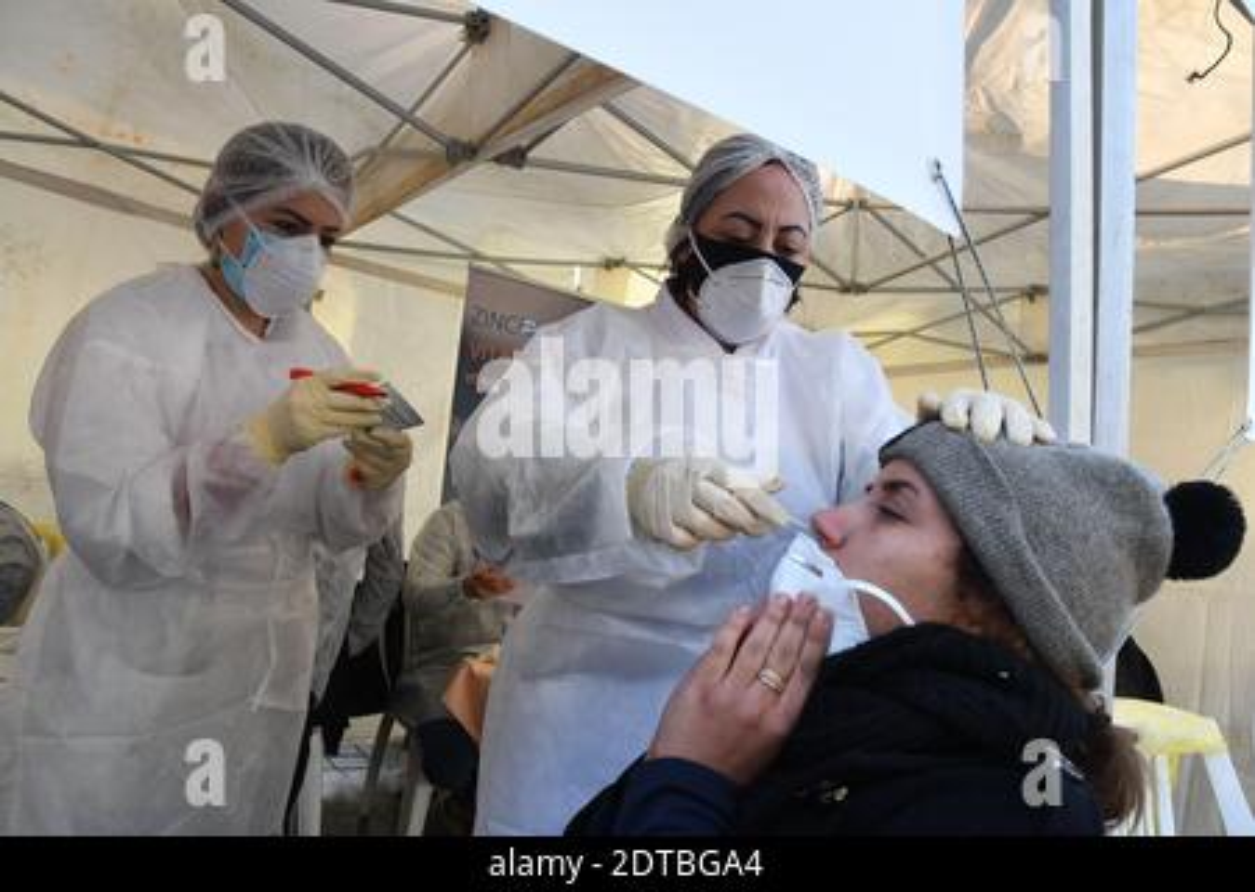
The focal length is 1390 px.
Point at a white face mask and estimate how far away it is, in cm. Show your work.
Location: (832, 592)
Edges: (785, 553), (913, 623)
Span in pixels = √((913 − 785)² + (623 − 553)²) = 146 px
Real span ≈ 16.7 cm
Distance from the camera = focal length × real span ÷ span in pixels = 1390 × 16.7 ÷ 146 = 159.0 cm
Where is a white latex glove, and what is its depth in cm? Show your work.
Location: (698, 500)
Edges: (628, 494), (787, 514)
Span in pixels = √((787 − 628)² + (514 − 494)²) = 160 px
Real span ≈ 19.1 cm
Distance from the camera = focal length × real span ÷ span in pixels = 1390 × 19.1 ÷ 160 = 165.9 cm
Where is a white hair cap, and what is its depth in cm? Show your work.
Location: (732, 171)
Edges: (681, 199), (810, 163)
Span in pixels = √((810 − 681)² + (199 − 163)²) = 134 px
Real span ≈ 19.7 cm
Distance from the camera = focal length × real span ÷ span in pixels = 1390 × 19.7 ÷ 134 = 204.4 cm
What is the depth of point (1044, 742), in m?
1.45
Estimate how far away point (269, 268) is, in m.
2.14
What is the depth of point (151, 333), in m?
2.03
